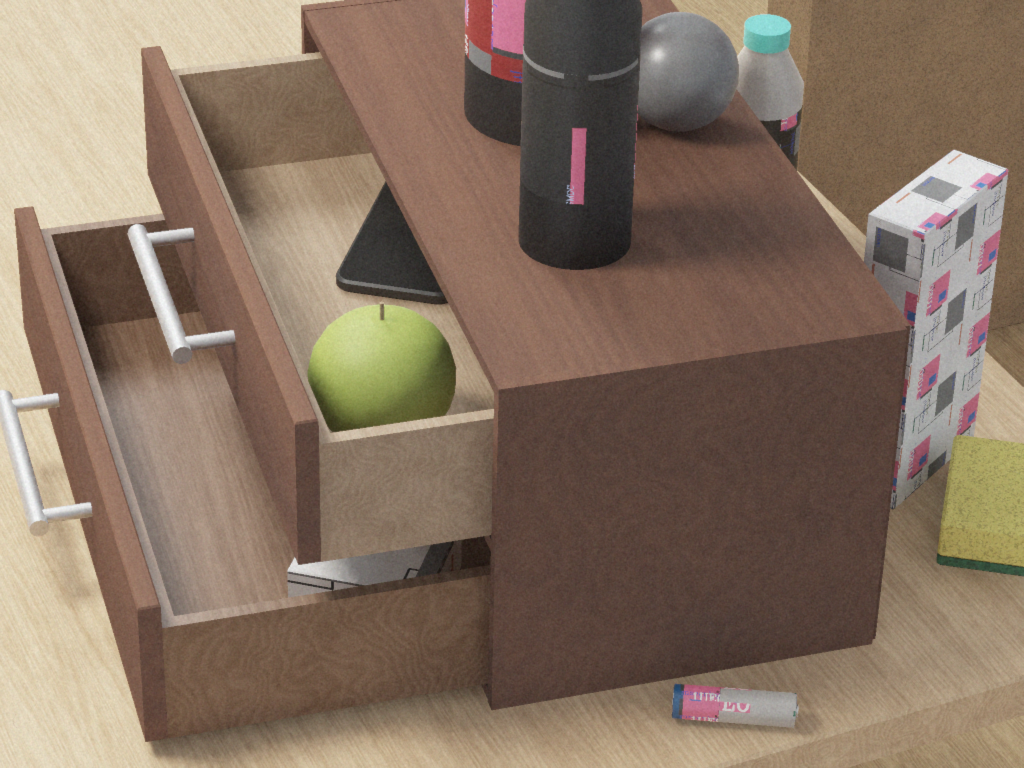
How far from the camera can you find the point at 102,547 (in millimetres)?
1627

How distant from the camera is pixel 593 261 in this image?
158.3 centimetres

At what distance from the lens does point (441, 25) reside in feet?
5.945

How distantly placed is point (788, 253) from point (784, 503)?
13.3 cm

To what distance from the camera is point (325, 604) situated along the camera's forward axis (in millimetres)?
1549

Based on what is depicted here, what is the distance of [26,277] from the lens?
1.821 metres

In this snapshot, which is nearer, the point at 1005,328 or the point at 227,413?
the point at 227,413

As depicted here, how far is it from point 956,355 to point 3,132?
726mm

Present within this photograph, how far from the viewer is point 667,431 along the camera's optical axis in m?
1.534

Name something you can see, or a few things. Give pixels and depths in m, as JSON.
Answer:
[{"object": "battery", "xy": [734, 705], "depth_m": 1.588}]

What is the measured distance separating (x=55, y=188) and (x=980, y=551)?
27.74 inches

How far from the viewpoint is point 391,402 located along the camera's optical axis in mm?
1568

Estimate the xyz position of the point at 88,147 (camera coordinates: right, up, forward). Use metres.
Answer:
(-0.293, 0.164, 2.094)

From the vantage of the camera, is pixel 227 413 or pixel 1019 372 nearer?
pixel 227 413

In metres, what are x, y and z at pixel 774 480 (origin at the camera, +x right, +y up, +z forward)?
(0.137, -0.050, 1.572)

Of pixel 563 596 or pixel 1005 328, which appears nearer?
pixel 563 596

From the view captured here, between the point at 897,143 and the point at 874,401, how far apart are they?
57.66 inches

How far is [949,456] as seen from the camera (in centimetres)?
180.0
